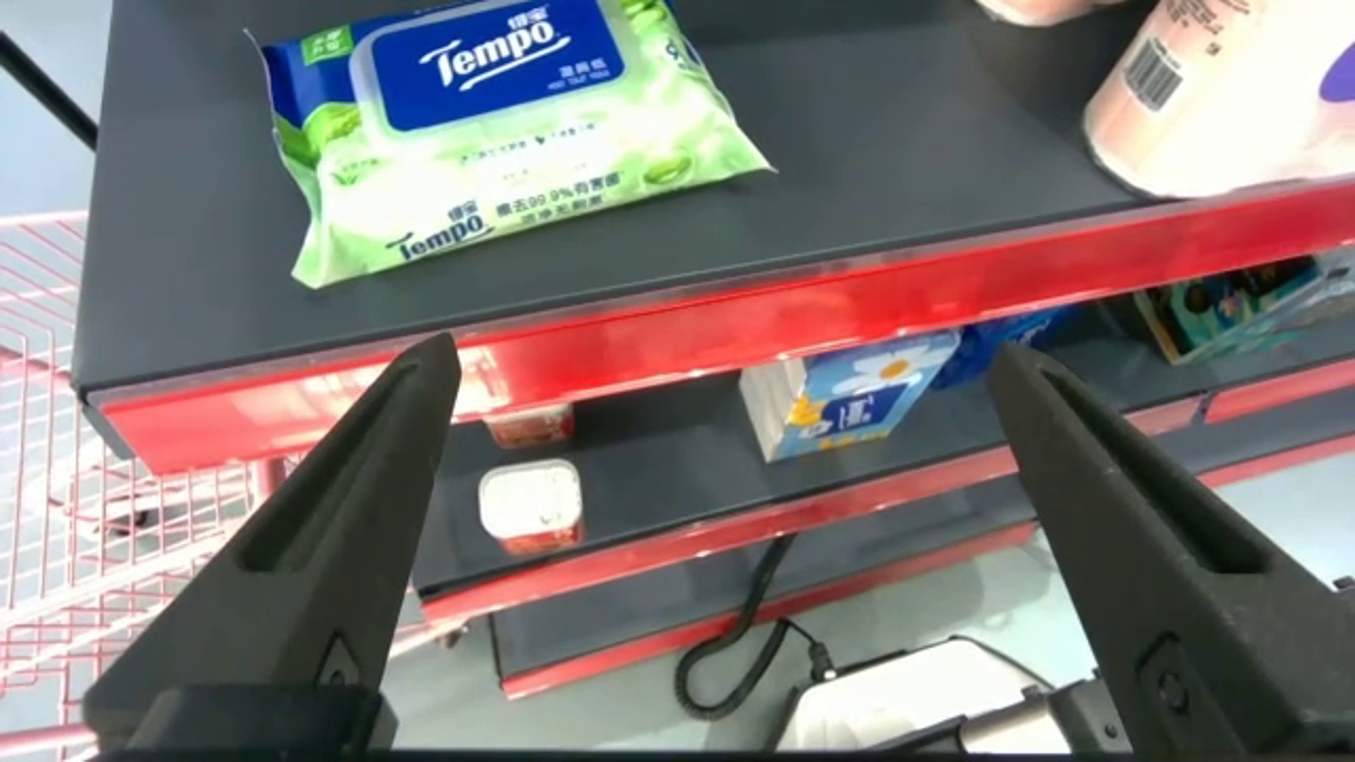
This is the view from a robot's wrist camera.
### Would moving the gripper leftward in the image take it from the red shelf lip at (242, 413) toward the small white-lidded jar at (530, 490)? Format: JSON
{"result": "no"}

### Reading the image from right to left, which do you come to first, the wipes pack at (481, 119) or the red shelf lip at (242, 413)? Format: JSON
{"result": "the wipes pack"}

### If this were one lens of a stereo pair, which would show the smaller disparity between left and right images: the small white-lidded jar at (530, 490) or the wipes pack at (481, 119)? Format: JSON
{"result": "the small white-lidded jar"}

### Is the sign of range_to(the small white-lidded jar at (530, 490)) minus range_to(the red shelf lip at (242, 413)) negative or positive? Format: JSON
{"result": "positive"}

